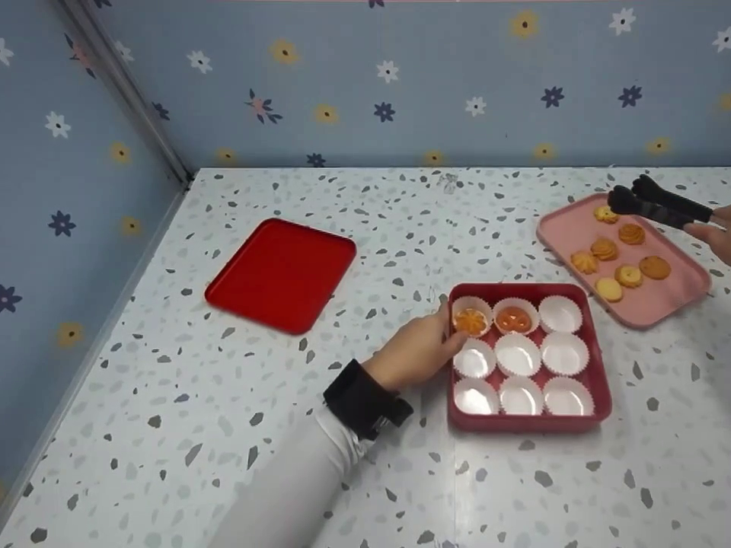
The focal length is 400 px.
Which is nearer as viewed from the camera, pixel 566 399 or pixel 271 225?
pixel 566 399

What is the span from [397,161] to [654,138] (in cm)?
48.5

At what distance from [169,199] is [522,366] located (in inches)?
29.85

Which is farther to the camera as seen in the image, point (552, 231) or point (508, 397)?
point (552, 231)

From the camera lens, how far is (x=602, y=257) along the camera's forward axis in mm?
587

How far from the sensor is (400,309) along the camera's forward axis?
1.964 feet

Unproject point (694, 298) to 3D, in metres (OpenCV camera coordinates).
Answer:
(0.477, 0.036, 0.522)

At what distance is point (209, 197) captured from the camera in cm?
81.0

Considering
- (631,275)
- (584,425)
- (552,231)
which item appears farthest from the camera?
(552,231)

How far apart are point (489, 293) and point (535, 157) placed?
35.8cm

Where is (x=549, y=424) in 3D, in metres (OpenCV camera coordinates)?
(0.218, 0.181, 0.451)

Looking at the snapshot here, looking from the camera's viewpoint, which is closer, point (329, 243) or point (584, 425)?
point (584, 425)

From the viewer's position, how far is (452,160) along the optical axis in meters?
0.78

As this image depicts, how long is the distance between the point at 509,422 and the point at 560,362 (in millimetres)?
102

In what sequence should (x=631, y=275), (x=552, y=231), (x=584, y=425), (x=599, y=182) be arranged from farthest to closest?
(x=599, y=182), (x=552, y=231), (x=631, y=275), (x=584, y=425)

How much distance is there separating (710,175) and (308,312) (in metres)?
0.77

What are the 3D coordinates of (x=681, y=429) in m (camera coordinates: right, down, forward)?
(0.381, 0.189, 0.434)

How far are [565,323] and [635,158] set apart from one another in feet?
1.35

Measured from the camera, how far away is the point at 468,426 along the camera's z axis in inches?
18.69

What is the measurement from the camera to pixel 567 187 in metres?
0.70

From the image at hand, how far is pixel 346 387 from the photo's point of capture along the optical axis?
0.42 m

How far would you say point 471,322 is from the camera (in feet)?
1.81

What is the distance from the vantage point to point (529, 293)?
1.761 feet
